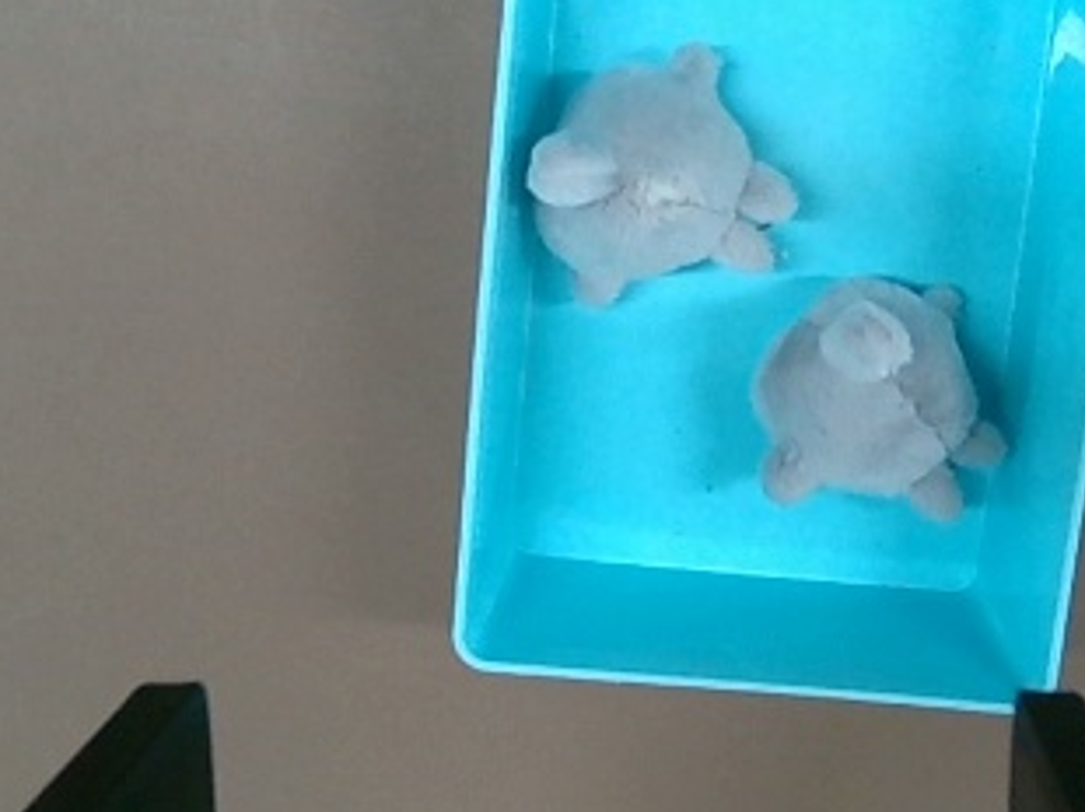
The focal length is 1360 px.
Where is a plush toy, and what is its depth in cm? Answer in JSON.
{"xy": [652, 187], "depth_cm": 53.7}
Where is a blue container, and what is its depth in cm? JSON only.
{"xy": [932, 40], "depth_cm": 60.7}
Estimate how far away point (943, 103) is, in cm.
61.1
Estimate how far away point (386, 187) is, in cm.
60.8
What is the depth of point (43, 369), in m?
0.614
